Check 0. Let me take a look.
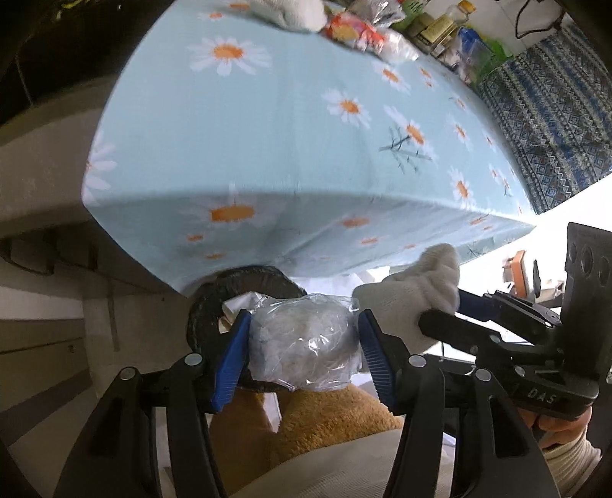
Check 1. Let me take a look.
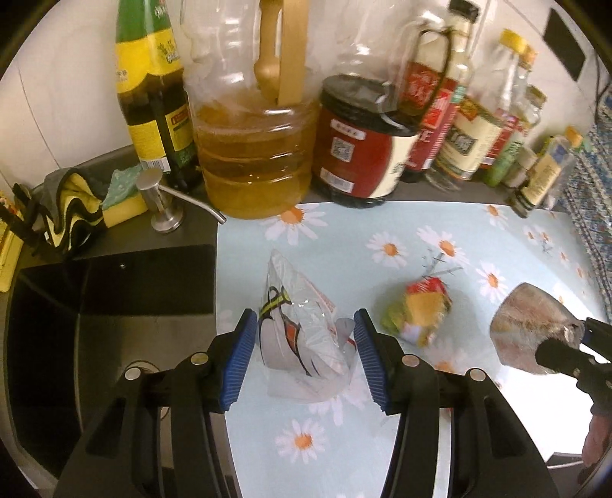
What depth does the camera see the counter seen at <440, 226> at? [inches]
9.7
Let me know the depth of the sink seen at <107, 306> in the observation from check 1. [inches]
11.3
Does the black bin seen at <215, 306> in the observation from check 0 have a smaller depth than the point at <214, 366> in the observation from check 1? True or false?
false
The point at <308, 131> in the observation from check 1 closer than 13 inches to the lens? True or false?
true
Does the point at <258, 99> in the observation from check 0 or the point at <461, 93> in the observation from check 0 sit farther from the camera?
point at <461, 93> in the observation from check 0
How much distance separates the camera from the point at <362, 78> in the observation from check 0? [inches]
6.8
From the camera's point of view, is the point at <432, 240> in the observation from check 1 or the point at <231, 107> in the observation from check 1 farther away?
point at <432, 240> in the observation from check 1
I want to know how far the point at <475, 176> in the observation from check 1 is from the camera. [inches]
11.3
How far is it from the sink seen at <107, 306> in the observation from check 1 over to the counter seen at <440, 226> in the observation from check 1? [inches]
20.1
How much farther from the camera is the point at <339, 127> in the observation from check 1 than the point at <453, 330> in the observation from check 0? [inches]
2.5
